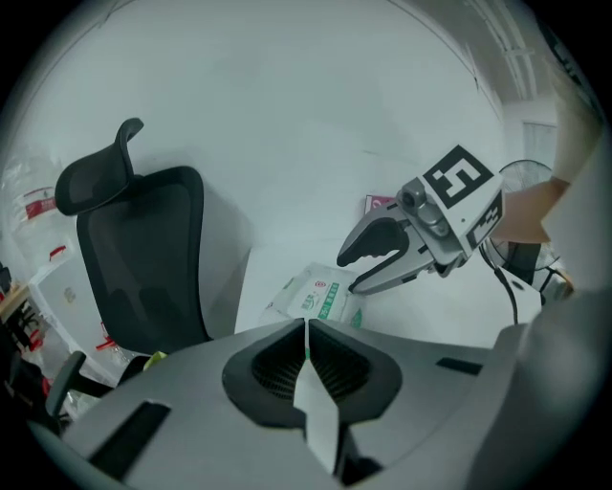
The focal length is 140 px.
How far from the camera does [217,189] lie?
0.362 meters

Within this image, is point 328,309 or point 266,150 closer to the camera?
point 328,309

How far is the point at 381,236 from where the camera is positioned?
194 mm

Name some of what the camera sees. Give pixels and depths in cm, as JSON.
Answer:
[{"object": "pack", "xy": [320, 295], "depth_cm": 20.2}]

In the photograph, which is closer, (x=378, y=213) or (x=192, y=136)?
(x=378, y=213)

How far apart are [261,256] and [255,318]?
20.8 cm

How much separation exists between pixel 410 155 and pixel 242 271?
2.607ft

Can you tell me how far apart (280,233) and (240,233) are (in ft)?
0.417

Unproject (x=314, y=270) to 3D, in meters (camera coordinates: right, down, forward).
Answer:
(0.015, 0.046, 0.266)

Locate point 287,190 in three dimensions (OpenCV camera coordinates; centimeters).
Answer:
(-5.6, -16.4, 41.5)

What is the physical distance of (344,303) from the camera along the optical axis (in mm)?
188

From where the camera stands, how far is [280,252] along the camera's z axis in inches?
16.54

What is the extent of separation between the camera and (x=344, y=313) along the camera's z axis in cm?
17.5

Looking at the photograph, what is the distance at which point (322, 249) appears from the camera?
0.457 m

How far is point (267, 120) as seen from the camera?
0.323 metres

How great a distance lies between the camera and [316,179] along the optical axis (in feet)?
1.382

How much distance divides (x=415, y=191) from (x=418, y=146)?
60.3cm
